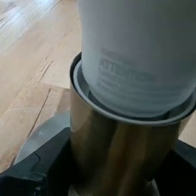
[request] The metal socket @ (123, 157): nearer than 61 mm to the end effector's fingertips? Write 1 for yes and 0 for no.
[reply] 1
